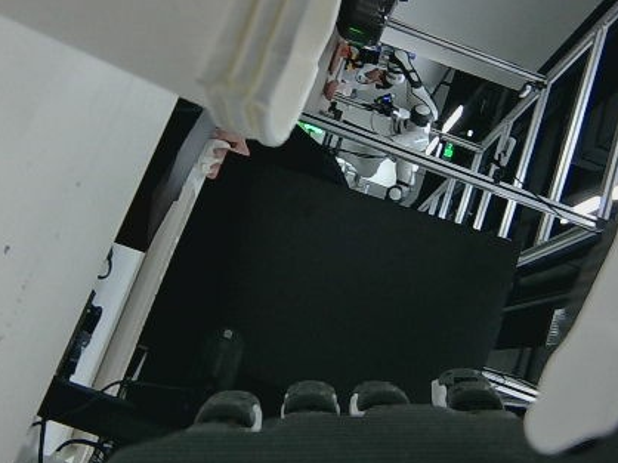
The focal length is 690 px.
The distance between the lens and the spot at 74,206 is 0.393 metres.
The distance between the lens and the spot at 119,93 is 0.396 metres.
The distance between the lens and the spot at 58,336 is 0.448 metres.
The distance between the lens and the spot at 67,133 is 0.345 metres.
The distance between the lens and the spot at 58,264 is 0.400 metres.
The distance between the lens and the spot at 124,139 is 0.435 metres.
